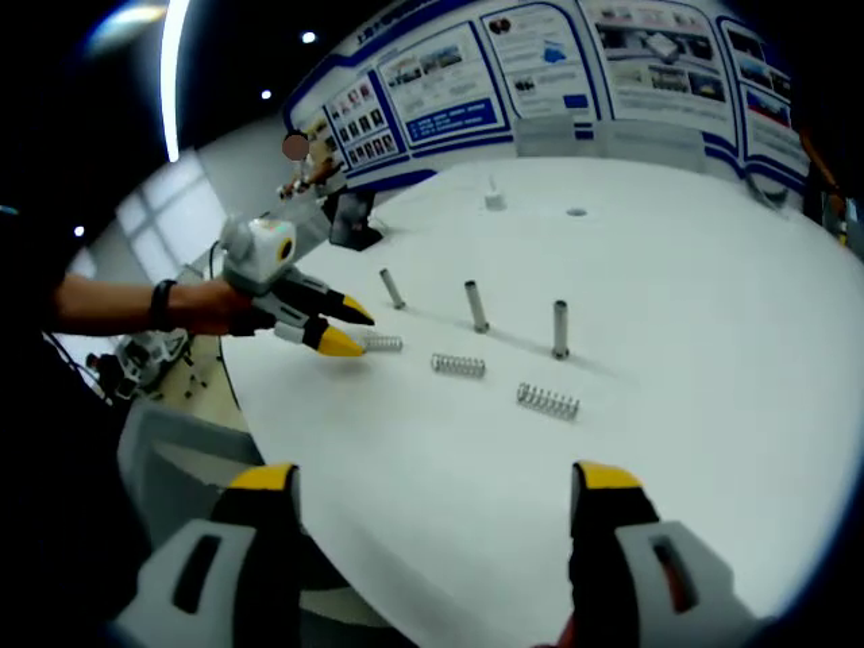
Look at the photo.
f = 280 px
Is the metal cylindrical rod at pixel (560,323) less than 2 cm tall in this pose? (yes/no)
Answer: no
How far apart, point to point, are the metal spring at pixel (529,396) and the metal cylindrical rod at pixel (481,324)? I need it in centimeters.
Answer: About 9.8 cm apart.
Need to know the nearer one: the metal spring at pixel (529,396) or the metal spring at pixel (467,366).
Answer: The metal spring at pixel (529,396) is closer to the camera.
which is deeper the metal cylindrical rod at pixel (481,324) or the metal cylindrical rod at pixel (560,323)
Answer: The more distant is the metal cylindrical rod at pixel (481,324).
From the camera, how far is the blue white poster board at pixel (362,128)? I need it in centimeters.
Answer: It's about 258.2 cm away.
